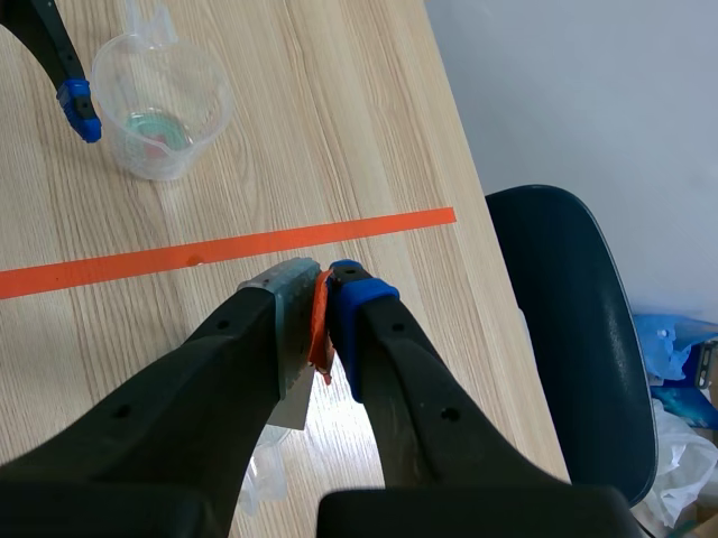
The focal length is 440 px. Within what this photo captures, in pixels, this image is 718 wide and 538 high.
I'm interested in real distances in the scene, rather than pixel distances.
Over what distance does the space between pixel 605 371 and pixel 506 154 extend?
0.782 metres

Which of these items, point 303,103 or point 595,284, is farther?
point 595,284

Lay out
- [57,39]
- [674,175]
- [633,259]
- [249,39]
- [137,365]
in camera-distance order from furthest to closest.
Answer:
[633,259], [674,175], [249,39], [137,365], [57,39]

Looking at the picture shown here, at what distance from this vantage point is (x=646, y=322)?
5.908 ft

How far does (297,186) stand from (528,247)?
0.329m

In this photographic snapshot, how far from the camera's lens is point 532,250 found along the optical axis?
0.593m

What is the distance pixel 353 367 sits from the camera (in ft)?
0.353

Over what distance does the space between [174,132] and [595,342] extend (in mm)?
555

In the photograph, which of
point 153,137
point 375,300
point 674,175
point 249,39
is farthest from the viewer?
point 674,175

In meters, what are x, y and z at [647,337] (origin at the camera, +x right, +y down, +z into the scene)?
(1.139, 0.290, 1.754)

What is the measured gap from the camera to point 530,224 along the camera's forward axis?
0.590 meters

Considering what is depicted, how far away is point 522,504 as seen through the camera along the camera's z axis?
0.043m

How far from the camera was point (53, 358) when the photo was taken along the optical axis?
0.317 metres

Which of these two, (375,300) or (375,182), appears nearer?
(375,300)

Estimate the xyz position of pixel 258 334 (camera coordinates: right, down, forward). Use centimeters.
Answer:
(-2.3, 1.5, 9.4)

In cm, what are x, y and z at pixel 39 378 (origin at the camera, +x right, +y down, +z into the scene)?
(-23.4, 8.1, 31.1)

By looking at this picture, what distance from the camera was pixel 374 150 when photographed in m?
0.511

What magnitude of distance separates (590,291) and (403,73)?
1.232 ft

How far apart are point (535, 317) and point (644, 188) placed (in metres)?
0.820

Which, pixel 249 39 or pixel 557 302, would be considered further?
pixel 557 302

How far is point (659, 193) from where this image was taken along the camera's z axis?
1.172 meters

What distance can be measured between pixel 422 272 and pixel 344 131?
0.601 ft

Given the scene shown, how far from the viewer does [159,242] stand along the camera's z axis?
14.62 inches
